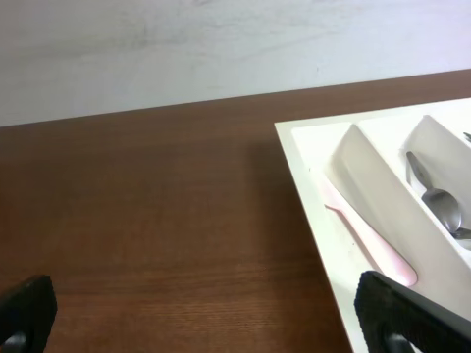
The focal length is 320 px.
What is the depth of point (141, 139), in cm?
52.1
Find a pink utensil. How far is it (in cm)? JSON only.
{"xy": [393, 265], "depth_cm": 26.9}
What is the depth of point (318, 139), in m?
0.387
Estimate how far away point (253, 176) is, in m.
0.402
